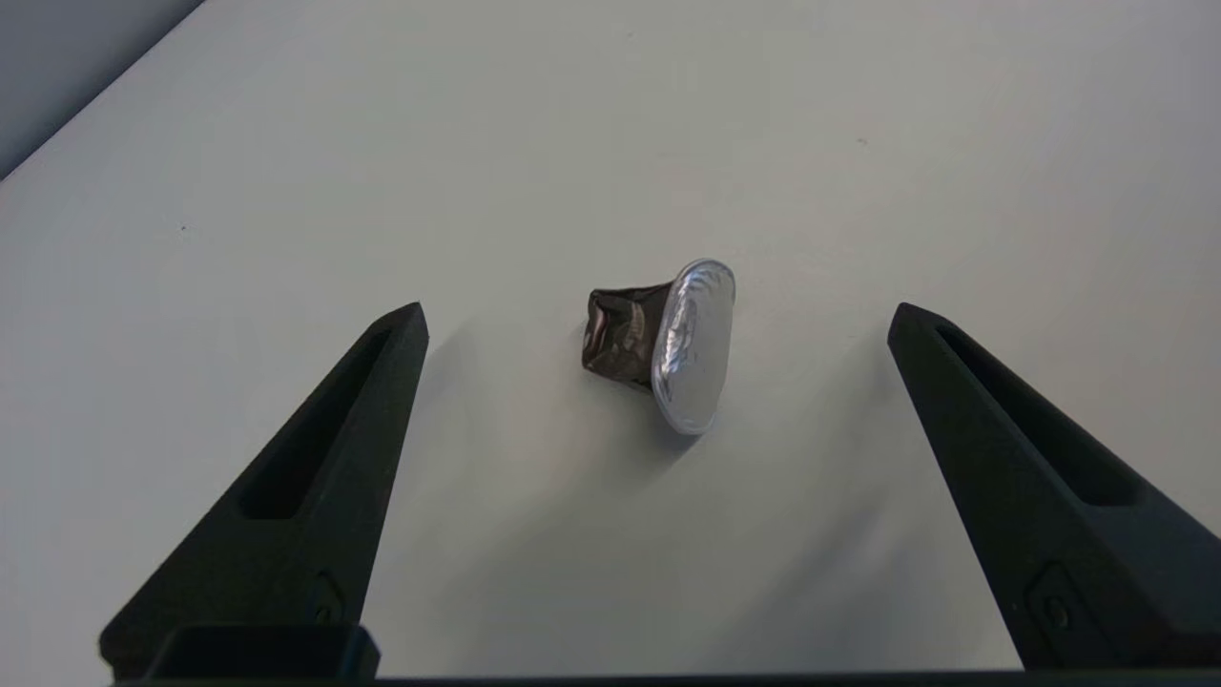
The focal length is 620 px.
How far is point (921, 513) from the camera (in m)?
0.138
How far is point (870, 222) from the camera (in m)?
0.147
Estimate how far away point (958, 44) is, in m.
0.152
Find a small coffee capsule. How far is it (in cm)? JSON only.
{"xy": [659, 325], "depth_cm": 12.1}
